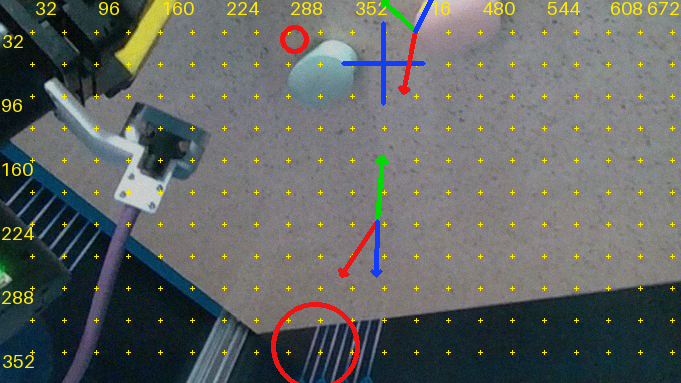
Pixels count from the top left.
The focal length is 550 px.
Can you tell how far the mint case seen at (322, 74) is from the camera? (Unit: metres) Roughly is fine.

0.41

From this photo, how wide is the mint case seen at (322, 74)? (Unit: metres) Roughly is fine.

0.04

